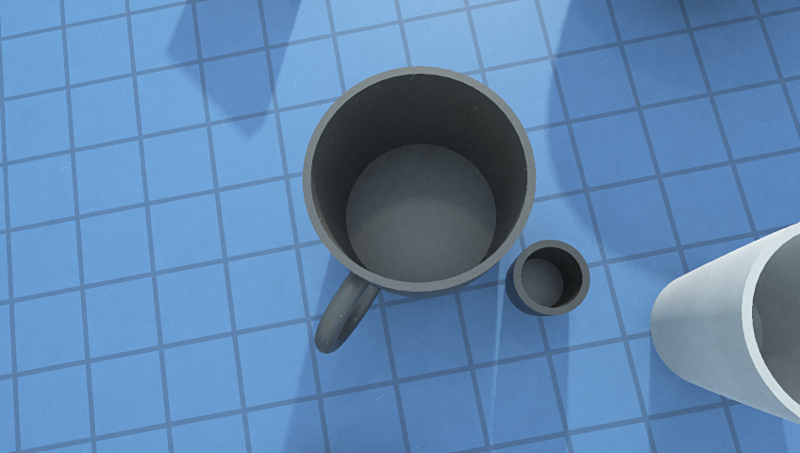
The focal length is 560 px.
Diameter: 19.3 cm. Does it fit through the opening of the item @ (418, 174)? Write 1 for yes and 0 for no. 0
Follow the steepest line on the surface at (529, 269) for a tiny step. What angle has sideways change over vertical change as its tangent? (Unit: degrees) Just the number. 90
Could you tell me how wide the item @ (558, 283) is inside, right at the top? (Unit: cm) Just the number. 2.9
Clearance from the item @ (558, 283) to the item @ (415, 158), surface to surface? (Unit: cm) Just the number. 0.8
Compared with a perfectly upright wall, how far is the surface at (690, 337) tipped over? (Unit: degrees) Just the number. 5
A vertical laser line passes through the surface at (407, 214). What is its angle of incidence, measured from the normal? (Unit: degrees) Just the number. 0
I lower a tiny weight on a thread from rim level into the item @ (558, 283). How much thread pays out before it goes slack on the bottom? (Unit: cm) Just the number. 3.5
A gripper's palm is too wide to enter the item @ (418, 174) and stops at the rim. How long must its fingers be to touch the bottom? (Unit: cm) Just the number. 8.0
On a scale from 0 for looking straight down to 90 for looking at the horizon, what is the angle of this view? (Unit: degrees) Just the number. 11
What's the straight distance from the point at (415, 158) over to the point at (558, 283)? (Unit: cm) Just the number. 10.5
